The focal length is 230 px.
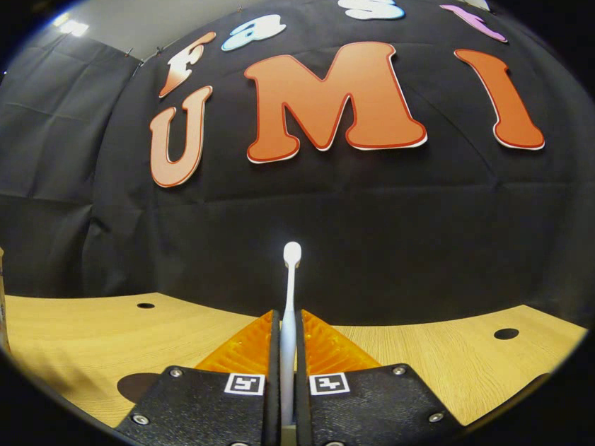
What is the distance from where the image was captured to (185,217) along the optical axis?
0.504 metres

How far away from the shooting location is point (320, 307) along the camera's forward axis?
42.1 centimetres

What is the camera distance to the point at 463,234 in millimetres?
311

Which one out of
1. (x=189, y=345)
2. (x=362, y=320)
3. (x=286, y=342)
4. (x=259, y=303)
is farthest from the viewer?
(x=259, y=303)

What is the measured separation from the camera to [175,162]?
49.8 centimetres

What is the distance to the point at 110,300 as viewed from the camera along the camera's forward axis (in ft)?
1.435

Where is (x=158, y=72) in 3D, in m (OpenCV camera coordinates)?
(-0.511, -0.643, 0.538)

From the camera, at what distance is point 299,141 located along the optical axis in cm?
38.5

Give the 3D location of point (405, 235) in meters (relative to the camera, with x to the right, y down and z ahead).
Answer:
(0.182, 0.024, 0.348)

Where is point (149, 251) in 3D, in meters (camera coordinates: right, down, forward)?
(-0.450, 0.105, 0.580)

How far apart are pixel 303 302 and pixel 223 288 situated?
0.648 feet

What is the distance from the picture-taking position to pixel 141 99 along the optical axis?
0.545 metres

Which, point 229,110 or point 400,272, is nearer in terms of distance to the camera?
point 400,272

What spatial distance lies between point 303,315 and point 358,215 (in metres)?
0.268

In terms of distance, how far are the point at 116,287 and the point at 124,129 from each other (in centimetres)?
61.5

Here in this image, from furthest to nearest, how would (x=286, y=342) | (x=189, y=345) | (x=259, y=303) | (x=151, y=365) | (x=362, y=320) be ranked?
1. (x=259, y=303)
2. (x=362, y=320)
3. (x=189, y=345)
4. (x=151, y=365)
5. (x=286, y=342)

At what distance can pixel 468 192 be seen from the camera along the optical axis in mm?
298

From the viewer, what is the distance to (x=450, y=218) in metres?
0.316

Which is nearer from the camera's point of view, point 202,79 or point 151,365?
point 151,365

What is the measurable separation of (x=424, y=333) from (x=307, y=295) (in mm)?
254

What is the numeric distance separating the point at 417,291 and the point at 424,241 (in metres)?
0.106

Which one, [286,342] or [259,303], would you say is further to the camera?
[259,303]

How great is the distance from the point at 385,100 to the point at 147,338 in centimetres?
65.0
